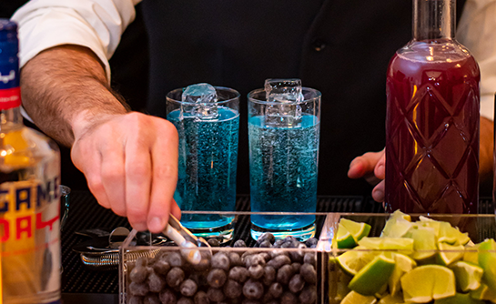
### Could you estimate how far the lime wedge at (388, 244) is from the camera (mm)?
709 mm

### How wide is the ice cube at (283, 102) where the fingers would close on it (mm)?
35 mm

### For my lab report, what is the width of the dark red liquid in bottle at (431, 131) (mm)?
82 mm

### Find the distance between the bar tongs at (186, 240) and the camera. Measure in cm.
74.4 cm

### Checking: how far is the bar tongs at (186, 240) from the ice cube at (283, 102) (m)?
0.190 m

